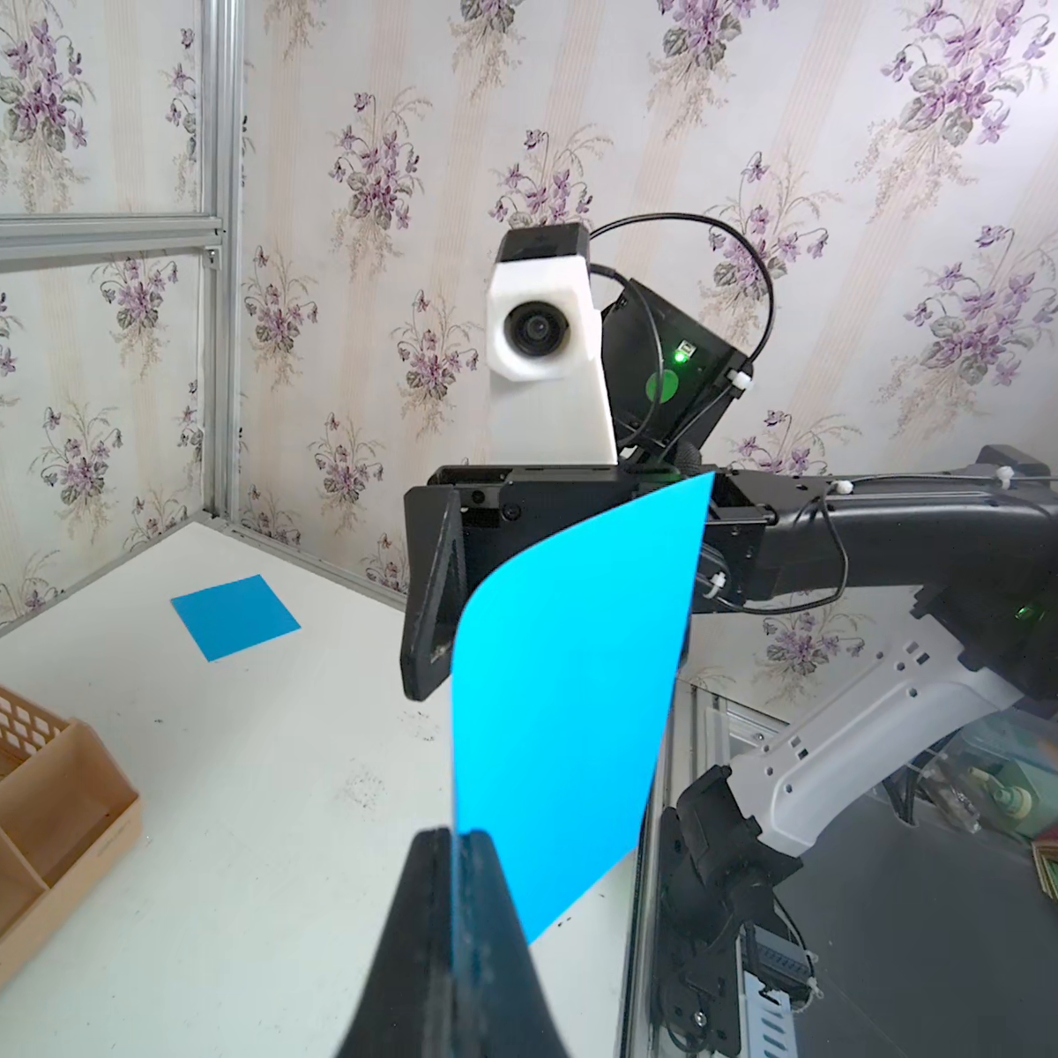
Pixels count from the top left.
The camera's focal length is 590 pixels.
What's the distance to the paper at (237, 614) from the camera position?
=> About 0.757 metres.
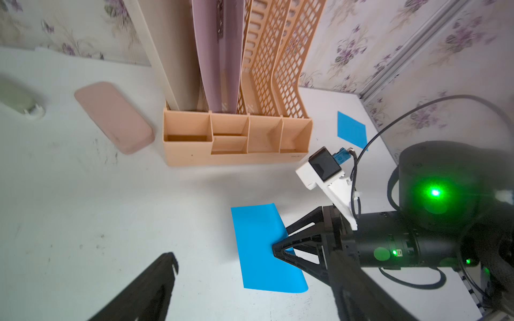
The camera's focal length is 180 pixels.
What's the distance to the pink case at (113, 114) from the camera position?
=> About 0.359 metres.
